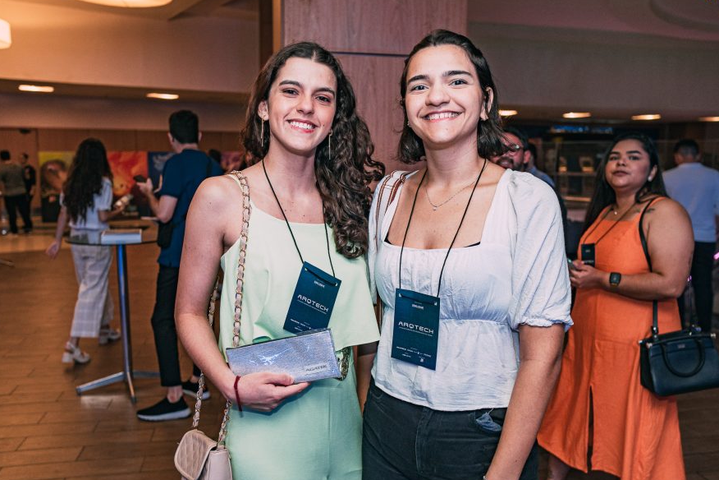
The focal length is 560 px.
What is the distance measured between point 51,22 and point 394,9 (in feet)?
28.7

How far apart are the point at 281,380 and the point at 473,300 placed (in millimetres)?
466

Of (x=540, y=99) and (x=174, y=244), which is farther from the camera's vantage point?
(x=540, y=99)

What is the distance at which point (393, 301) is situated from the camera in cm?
137

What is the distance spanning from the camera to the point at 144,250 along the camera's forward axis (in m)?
10.7

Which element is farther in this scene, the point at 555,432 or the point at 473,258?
the point at 555,432

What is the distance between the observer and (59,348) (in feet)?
16.2

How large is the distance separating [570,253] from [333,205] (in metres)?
5.03

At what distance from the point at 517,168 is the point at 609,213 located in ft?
4.36

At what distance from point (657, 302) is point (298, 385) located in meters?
1.76

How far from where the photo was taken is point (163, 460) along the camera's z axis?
10.0 feet

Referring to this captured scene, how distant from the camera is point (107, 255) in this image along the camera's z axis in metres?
4.50

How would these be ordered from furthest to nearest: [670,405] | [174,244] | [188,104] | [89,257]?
1. [188,104]
2. [89,257]
3. [174,244]
4. [670,405]

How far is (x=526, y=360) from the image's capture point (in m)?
1.22

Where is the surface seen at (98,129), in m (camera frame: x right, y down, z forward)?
(-6.35, -2.68, 13.78)

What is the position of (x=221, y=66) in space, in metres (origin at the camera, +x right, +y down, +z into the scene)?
(-2.51, -3.15, 10.28)

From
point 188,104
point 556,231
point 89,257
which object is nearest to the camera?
point 556,231

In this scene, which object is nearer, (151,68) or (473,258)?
(473,258)

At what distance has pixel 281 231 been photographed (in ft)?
4.69

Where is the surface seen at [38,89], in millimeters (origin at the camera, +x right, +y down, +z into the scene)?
(-6242, -2925, 11029)

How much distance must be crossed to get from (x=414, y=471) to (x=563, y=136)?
56.4ft

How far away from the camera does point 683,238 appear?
7.52ft

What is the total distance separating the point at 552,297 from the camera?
120 centimetres
